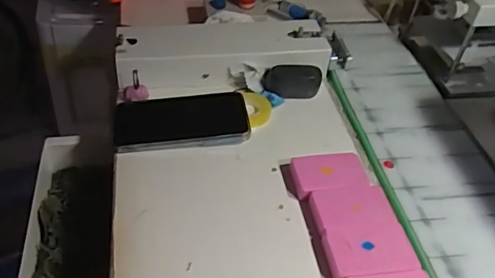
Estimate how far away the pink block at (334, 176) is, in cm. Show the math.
Opposite edges: (292, 180), (362, 164)
True size ≈ 7.0 cm
Size in pixels = √((362 - 292)² + (180 - 164)²) = 72 px
Focal length ≈ 480 px
Depth = focal length × true size / size in pixels = 480 × 7.0 / 72 = 46.7 cm
